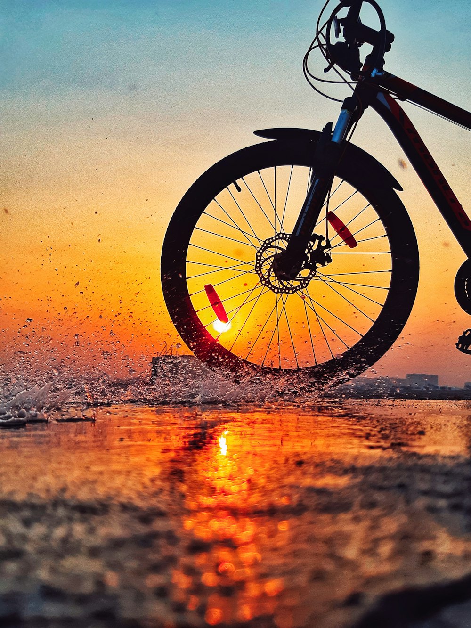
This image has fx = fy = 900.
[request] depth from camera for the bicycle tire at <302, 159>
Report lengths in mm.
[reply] 2304 mm
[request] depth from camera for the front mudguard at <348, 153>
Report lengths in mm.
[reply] 2305 mm
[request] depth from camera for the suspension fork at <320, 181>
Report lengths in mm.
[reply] 2286 mm
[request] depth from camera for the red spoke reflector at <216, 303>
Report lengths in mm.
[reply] 2386 mm
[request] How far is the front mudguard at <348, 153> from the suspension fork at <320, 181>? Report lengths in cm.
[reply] 10.6 cm
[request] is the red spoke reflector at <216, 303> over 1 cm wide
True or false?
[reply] true
